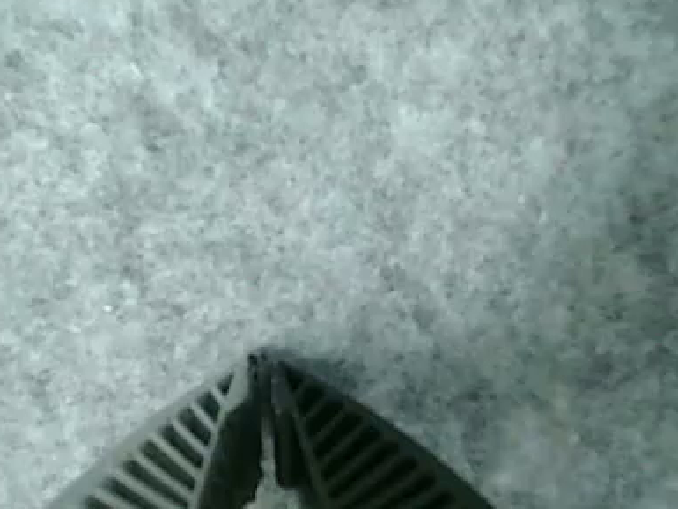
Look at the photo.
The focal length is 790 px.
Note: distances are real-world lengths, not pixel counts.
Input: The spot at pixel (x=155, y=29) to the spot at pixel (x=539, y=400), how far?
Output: Around 88 mm
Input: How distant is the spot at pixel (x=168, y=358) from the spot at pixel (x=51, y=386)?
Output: Around 21 mm
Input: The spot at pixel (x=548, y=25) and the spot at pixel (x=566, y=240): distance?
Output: Around 34 mm
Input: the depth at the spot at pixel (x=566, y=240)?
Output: Around 132 mm
